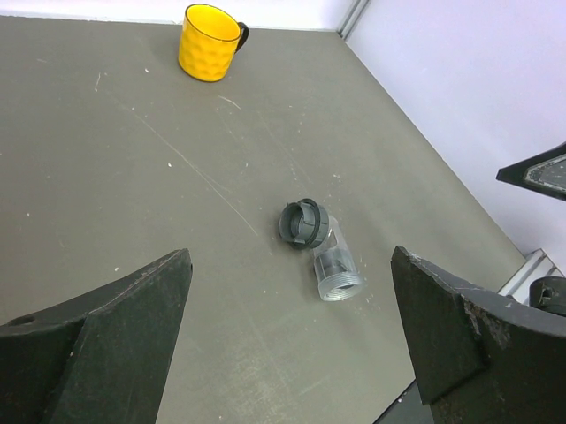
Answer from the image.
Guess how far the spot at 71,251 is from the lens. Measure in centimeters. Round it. Around 36 centimeters.
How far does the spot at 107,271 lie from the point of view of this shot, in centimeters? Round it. Approximately 36 centimeters.
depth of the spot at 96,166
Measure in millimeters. It's 421 millimeters away.
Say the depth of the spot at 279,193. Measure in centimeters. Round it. Somewhere near 52 centimeters.
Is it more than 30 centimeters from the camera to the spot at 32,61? Yes.
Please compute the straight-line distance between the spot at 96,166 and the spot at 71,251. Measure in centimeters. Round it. roughly 12 centimeters
